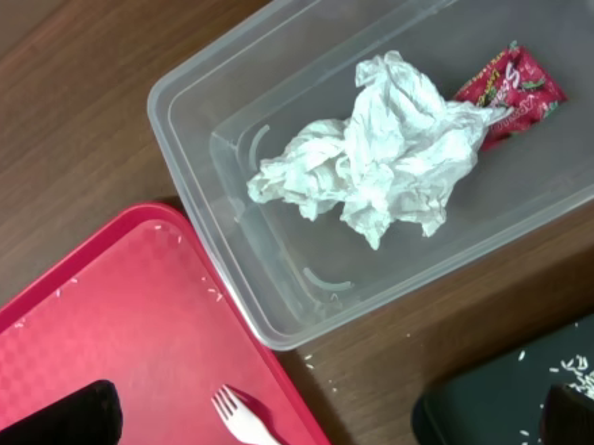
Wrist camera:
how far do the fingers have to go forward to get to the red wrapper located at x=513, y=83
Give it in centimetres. 25.4
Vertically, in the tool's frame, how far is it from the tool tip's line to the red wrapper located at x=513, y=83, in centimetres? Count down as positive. -4.5
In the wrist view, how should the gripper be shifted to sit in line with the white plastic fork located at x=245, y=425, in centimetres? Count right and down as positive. -7.0, 21.2
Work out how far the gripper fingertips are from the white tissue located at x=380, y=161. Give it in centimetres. 23.1
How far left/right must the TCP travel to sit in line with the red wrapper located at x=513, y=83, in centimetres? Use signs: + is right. 12.7
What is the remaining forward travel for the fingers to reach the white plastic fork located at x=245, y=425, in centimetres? 18.9
